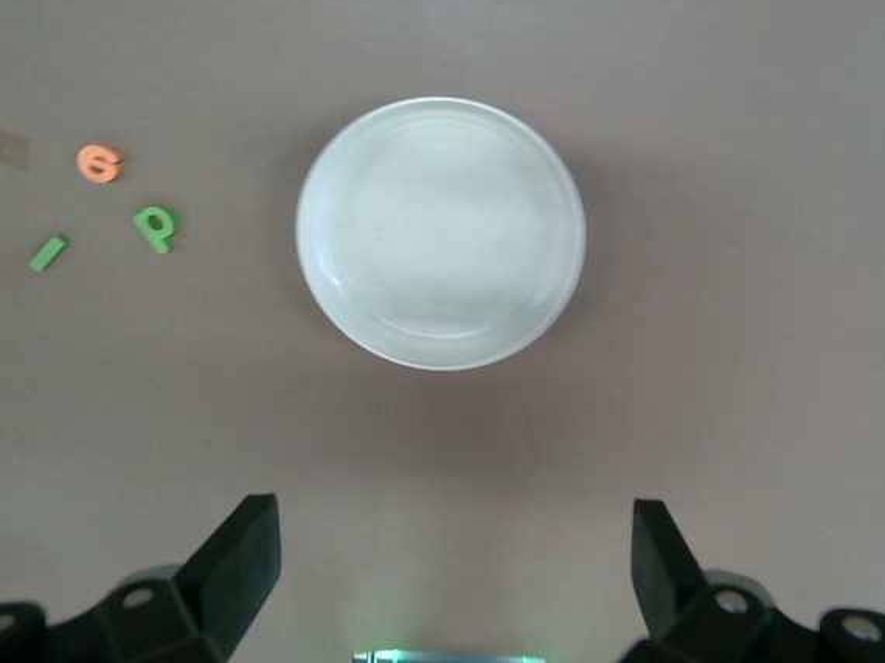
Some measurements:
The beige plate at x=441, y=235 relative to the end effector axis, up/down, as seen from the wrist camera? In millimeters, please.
up: 69 millimeters

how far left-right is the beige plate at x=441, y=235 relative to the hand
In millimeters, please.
left: 29 millimeters

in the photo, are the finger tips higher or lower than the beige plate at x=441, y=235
lower

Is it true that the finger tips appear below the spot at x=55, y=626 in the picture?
no

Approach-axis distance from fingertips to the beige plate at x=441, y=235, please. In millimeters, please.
about 283 millimeters

